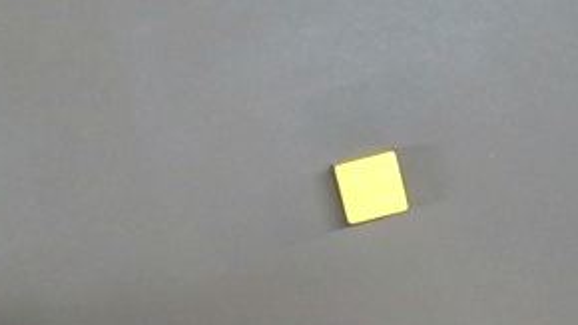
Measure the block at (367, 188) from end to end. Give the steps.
Physical size ≈ 5.7 cm
Endpoints: (337, 197), (404, 179)
Apparent size = sqrt((404 - 337)^2 + (197 - 179)^2) = 69 px
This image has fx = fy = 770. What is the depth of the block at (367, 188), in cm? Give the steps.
Depth = focal length * physical size / apparent size = 770 * 5.7 / 69 = 63.6 cm
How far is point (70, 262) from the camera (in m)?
0.667
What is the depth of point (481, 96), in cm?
65.9
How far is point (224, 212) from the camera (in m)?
0.666
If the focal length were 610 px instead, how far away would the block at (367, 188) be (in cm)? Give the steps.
Depth = focal length * physical size / apparent size = 610 * 5.7 / 69 = 50.4 cm
